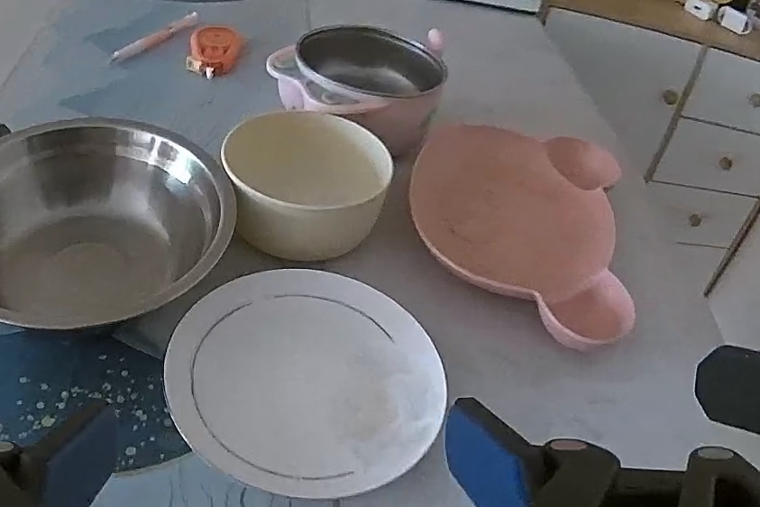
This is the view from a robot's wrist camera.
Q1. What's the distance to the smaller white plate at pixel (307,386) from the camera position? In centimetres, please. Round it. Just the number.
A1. 38

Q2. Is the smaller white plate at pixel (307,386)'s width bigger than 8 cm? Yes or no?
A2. Yes

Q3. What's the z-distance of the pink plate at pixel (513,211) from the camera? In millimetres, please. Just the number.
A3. 519

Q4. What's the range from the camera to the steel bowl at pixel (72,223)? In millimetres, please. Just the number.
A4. 464

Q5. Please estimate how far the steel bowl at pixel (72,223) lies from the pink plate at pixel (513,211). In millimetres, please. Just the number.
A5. 339

